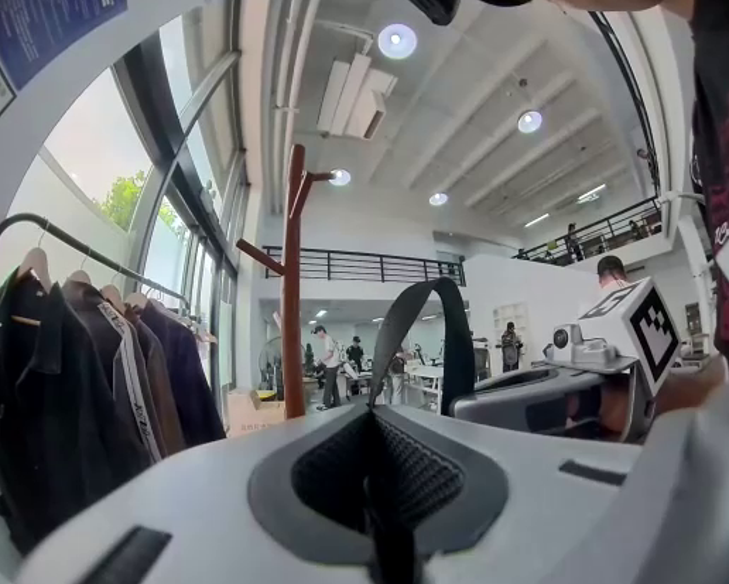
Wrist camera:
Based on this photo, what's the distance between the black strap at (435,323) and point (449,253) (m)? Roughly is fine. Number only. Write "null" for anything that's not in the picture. 2.3
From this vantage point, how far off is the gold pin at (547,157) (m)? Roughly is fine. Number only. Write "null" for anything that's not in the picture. null
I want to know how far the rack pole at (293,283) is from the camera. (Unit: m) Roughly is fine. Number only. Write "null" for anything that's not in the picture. 0.4
